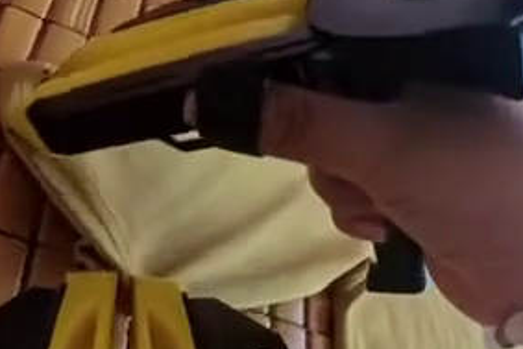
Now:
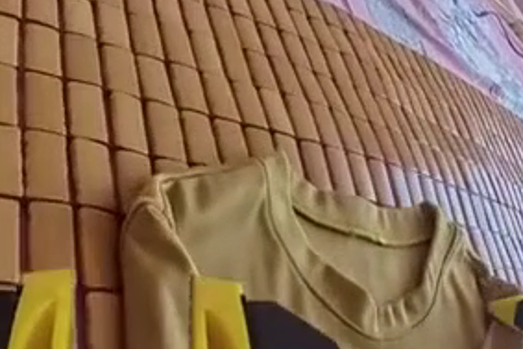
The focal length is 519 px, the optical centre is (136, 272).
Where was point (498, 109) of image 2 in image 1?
out of view
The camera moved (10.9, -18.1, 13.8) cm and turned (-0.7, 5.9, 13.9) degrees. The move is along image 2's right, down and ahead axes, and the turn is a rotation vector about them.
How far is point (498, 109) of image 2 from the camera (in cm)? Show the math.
Same point in image 1: out of view, so can't triangulate
Depth ≈ 61.6 cm
